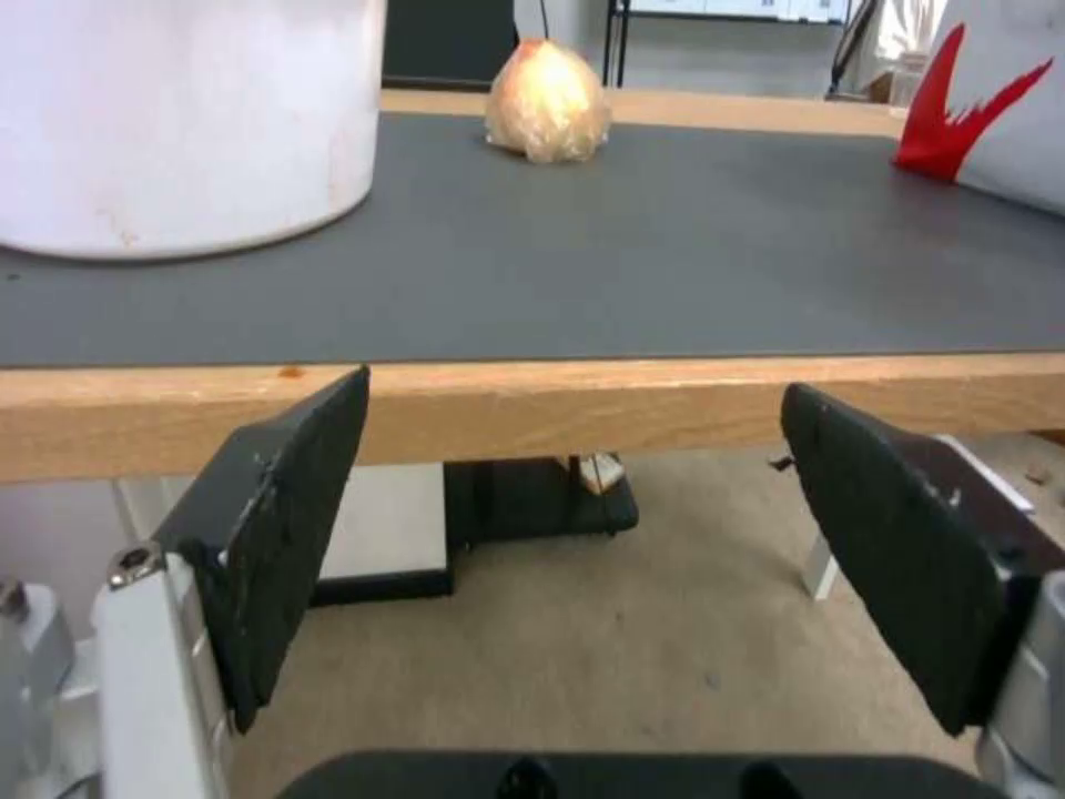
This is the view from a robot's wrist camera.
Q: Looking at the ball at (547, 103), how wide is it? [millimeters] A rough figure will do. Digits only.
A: 93
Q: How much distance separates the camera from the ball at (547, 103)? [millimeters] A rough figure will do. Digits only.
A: 383
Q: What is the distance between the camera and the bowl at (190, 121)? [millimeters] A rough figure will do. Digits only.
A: 219
